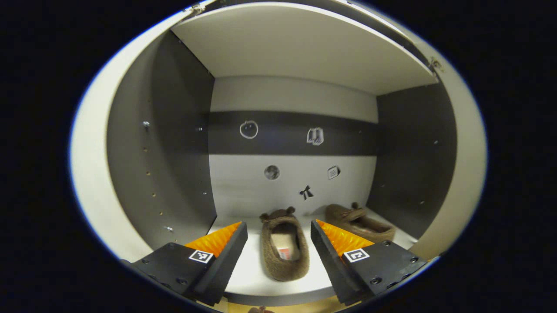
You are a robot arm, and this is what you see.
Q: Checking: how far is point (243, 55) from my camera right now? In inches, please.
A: about 7.9 inches
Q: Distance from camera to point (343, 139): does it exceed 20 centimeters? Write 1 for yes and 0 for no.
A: 1
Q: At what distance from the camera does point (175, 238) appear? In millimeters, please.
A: about 132 millimeters
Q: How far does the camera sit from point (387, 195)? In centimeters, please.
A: about 30.1 centimeters
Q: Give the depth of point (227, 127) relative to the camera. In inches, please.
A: about 12.3 inches
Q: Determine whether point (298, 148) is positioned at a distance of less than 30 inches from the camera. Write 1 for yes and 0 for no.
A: 1
